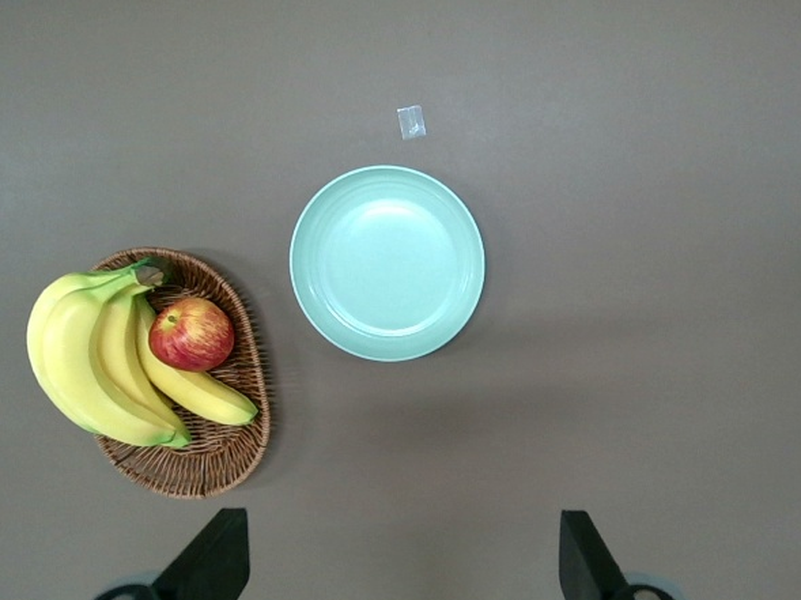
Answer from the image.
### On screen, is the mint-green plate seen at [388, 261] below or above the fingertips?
Above.

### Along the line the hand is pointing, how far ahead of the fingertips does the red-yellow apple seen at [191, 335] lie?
34.5 centimeters.

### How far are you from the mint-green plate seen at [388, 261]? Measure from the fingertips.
40.5 centimeters.

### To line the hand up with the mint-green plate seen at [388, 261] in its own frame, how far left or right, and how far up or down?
Left: 4.3 centimeters, then up: 9.0 centimeters.

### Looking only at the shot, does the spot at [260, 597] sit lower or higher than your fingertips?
Lower.

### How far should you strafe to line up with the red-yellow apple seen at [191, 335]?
Left: 23.0 centimeters.

